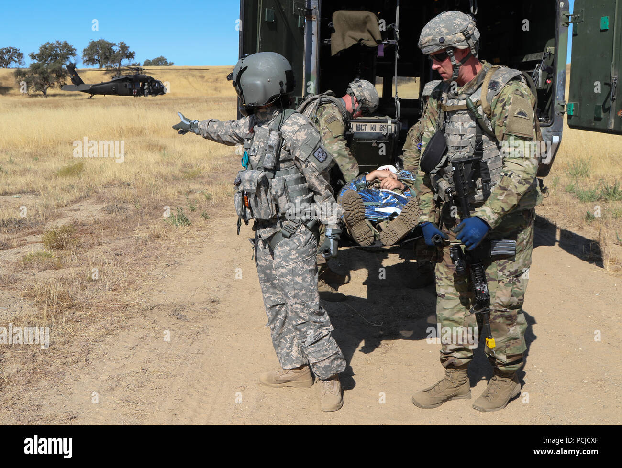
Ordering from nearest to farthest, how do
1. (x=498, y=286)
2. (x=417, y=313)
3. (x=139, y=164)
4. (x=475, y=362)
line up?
(x=498, y=286) → (x=475, y=362) → (x=417, y=313) → (x=139, y=164)

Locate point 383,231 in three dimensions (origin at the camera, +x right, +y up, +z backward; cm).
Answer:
(50, 2, -378)

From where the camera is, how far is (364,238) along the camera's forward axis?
3.75m

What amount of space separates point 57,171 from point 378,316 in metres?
8.70

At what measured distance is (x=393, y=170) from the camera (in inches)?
180

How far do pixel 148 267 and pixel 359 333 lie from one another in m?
2.53

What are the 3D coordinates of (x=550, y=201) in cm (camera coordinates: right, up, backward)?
(359, 49, -818)

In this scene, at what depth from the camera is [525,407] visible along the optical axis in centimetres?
322

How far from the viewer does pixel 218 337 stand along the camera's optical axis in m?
4.19

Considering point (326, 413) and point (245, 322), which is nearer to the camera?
point (326, 413)

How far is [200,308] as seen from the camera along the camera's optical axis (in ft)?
15.5

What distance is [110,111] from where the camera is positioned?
21719mm

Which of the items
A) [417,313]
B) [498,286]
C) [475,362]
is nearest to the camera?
[498,286]

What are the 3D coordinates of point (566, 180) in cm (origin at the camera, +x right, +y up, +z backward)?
(440, 91, -939)

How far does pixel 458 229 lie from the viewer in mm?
2922

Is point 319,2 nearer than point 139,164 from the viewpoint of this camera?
Yes

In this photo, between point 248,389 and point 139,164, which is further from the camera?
point 139,164

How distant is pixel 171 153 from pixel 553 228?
954 cm

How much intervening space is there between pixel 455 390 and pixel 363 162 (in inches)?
124

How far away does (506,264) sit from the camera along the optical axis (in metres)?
3.00

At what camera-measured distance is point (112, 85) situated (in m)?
28.3

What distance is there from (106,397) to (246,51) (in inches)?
123
